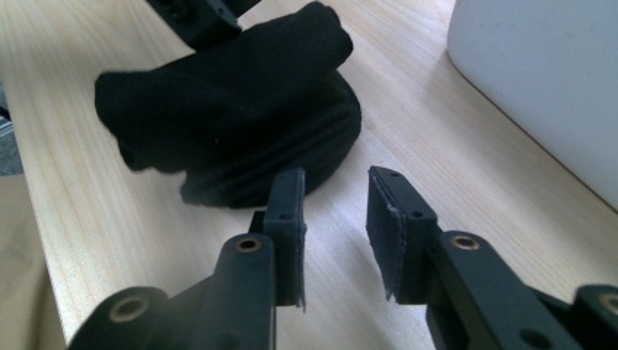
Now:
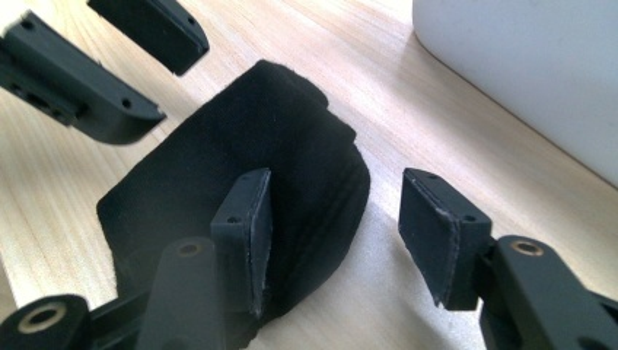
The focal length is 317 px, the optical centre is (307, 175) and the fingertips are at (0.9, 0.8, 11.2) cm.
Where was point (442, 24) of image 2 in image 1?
[476, 46]
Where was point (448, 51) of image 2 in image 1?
[478, 73]
